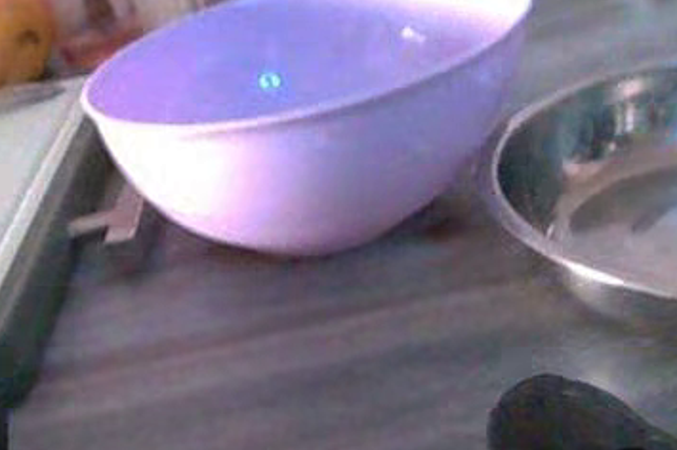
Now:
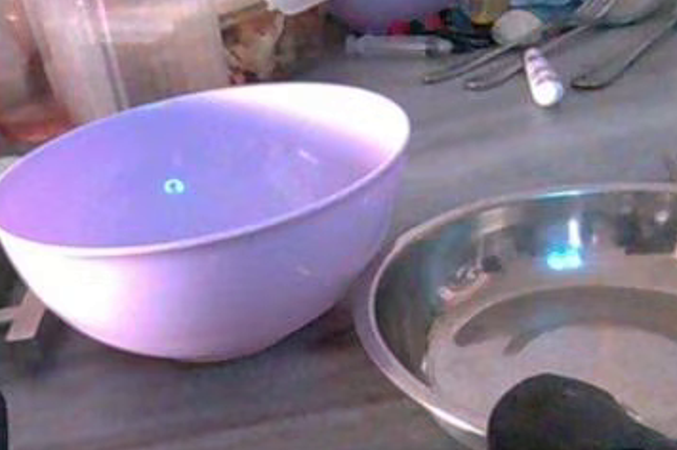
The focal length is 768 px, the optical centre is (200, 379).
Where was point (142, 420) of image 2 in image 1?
[252, 312]
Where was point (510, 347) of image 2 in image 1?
[640, 225]
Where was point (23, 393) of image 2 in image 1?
[124, 295]
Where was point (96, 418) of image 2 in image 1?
[203, 313]
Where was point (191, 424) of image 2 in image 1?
[304, 312]
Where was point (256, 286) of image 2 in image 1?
[377, 159]
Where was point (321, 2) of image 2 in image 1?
out of view
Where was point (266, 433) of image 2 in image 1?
[384, 317]
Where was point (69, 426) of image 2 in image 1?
[177, 321]
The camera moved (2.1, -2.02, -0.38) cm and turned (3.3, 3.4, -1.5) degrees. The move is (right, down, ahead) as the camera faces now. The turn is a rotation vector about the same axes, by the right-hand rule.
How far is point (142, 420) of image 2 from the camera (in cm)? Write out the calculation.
Match in image 1: (252, 312)
Lens distortion: small
With the camera's turn undone = (252, 312) rotated by (-3.3, -3.4, 1.5) degrees = (207, 357)
Shift in x = 207 - 142 = 65 px
Pixels from centre = 207 - 200 = 7 px
Depth = (focal length · move right - pixels from centre · move ahead) / shift = (768 · 2.1 - 7 · (-0.38)) / 65 = (1612.8 - (-2.66)) / 65 = 1615.46 / 65 = 24.9 cm
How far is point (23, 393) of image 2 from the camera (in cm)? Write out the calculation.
Match in image 1: (124, 295)
Lens distortion: small
With the camera's turn undone = (124, 295) rotated by (-3.3, -3.4, 1.5) degrees = (80, 337)
Shift in x = 80 - 23 = 57 px
Pixels from centre = 80 - 200 = -120 px
Depth = (focal length · move right - pixels from centre · move ahead) / shift = (768 · 2.1 - (-120) · (-0.38)) / 57 = (1612.8 - 45.6) / 57 = 1567.2 / 57 = 27.5 cm
